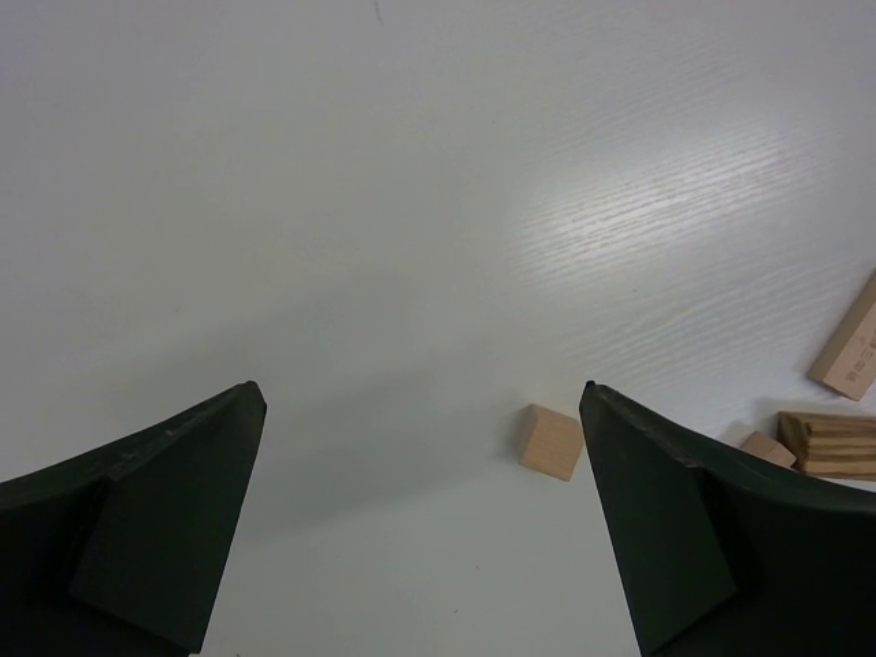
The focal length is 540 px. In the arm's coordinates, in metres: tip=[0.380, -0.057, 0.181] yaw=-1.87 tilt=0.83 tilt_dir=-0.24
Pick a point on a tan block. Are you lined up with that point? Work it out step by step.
Tan block: at (552, 445)
Spot straight below the gripper: (451, 349)
Gap right in the image ≈ 0.056 m
Gap up in the image ≈ -0.052 m
Image right, in the arm's axes = (cos(yaw), sin(yaw)) = (cos(-1.87), sin(-1.87)) = (-0.295, -0.956)
Image up, in the arm's axes = (-sin(yaw), cos(yaw)) = (0.956, -0.295)
Move = gap right · image right + gap up · image up = 0.056 · (-0.295, -0.956) + (-0.052) · (0.956, -0.295) = (-0.066, -0.038) m
Target = tip + move = (0.380, -0.057) + (-0.066, -0.038) = (0.314, -0.095) m
Distance to move = √((-0.066)² + (-0.038)²) = 0.076 m
Lined up (within 0.02 m)? 0.076 ≥ 0.02, so no
